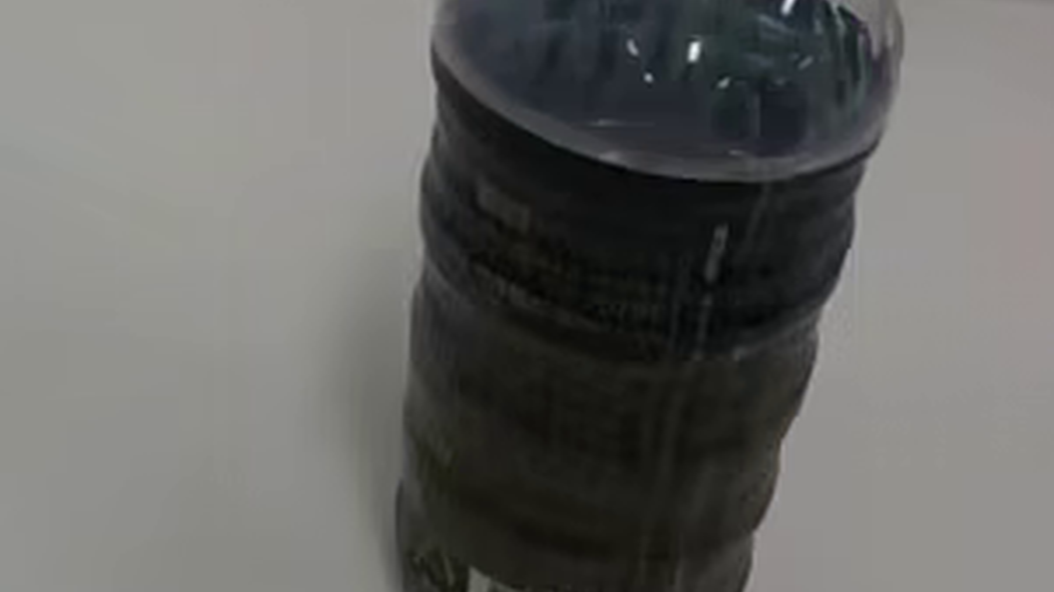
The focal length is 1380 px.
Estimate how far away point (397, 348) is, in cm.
31.7
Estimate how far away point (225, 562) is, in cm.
25.8
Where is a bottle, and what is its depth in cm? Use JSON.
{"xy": [649, 180], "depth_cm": 18.0}
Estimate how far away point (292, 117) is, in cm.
39.7
